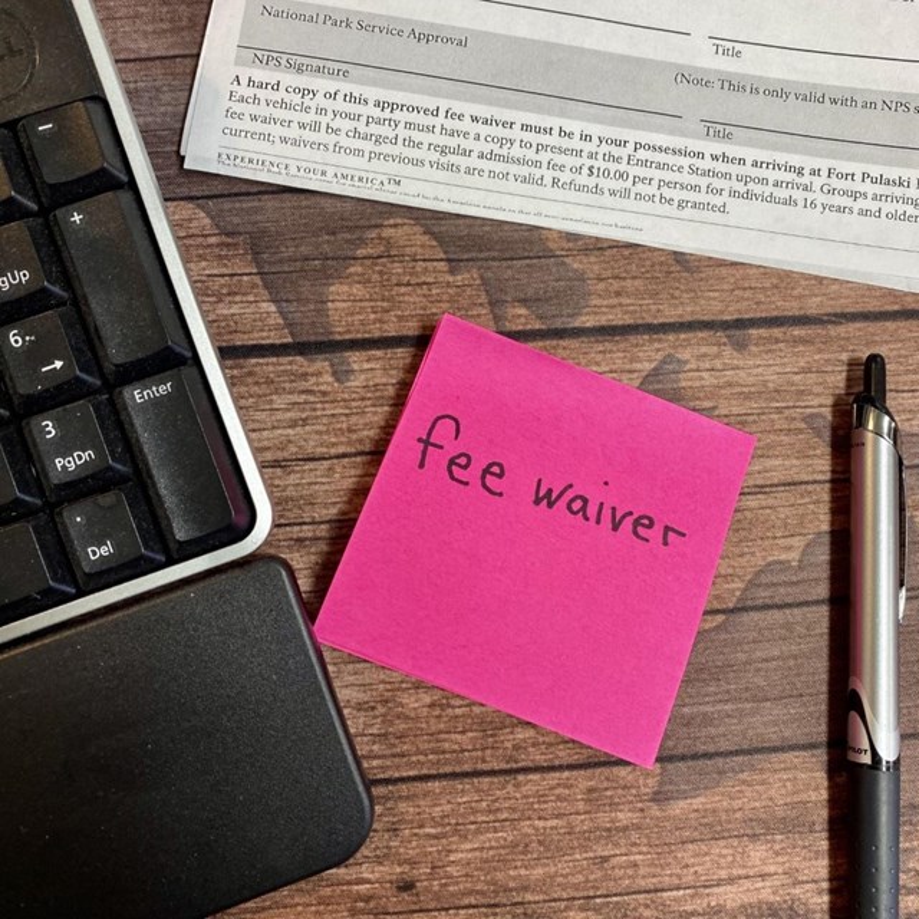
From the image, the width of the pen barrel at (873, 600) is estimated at one centimetre.
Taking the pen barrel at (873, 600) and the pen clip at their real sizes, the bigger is the pen barrel.
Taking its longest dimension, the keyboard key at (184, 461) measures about three centimetres.
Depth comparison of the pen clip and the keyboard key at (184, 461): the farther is the pen clip.
